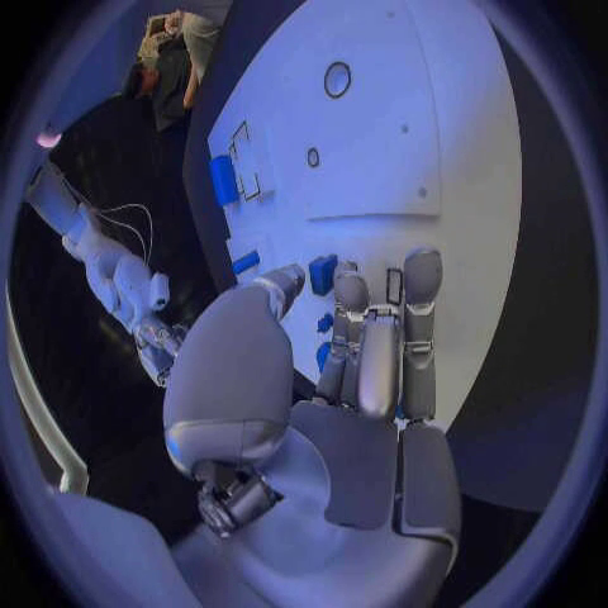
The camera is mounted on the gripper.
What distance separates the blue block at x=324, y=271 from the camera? 13.2 centimetres
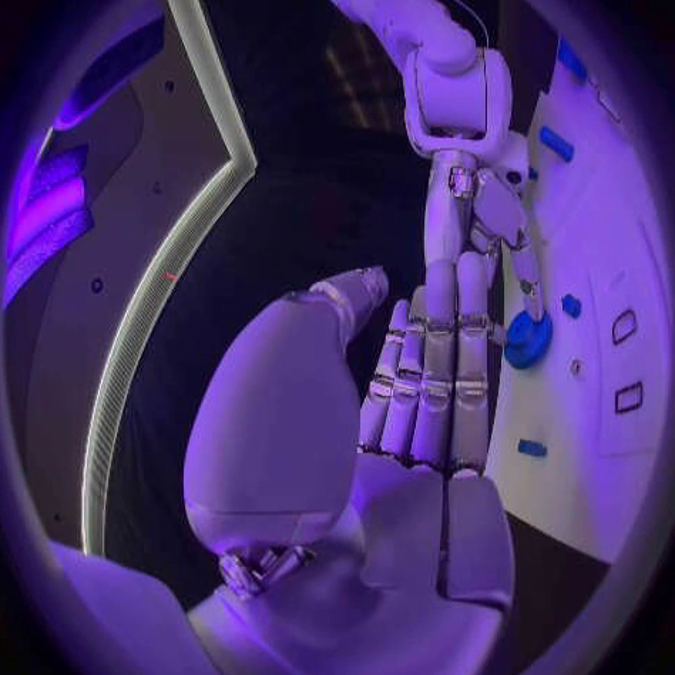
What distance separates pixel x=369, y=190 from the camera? 92.3 centimetres
